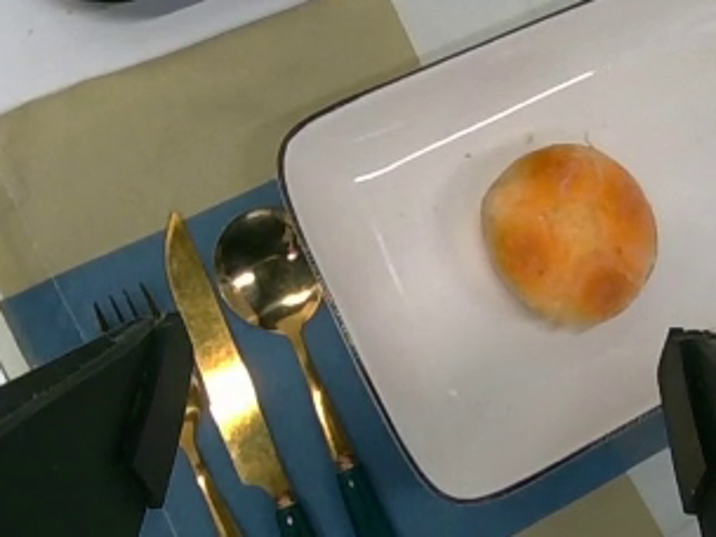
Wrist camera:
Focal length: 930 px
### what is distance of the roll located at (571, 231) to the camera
roughly 32.3 cm

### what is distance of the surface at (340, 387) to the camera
roughly 35.1 cm

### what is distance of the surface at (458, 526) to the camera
roughly 34.9 cm

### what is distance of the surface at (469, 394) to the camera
roughly 34.3 cm

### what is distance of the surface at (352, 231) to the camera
roughly 34.5 cm

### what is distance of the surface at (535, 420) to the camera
roughly 34.1 cm

